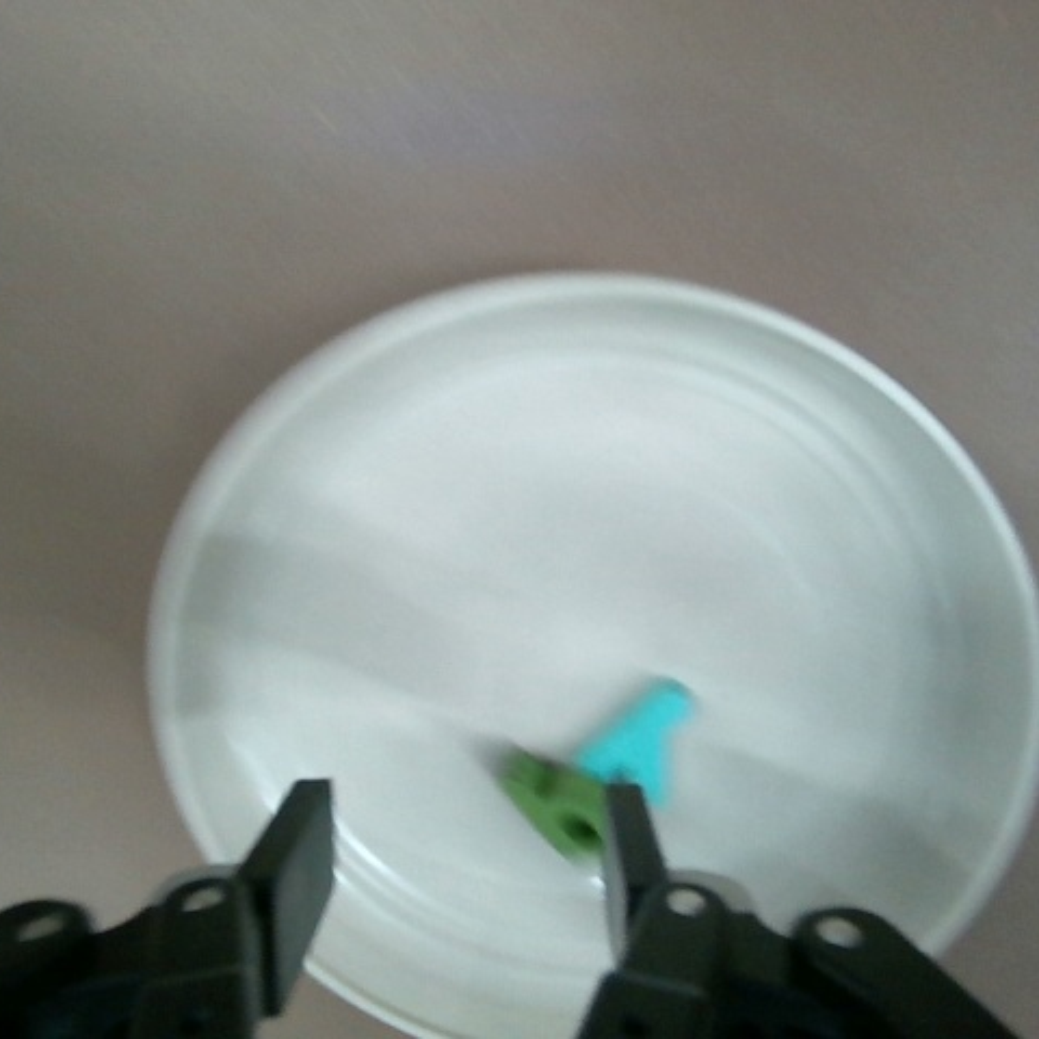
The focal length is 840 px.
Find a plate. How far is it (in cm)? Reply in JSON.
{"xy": [533, 496], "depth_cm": 19.5}
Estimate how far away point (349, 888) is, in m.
0.22
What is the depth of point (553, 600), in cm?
20.1
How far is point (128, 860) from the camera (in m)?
0.24
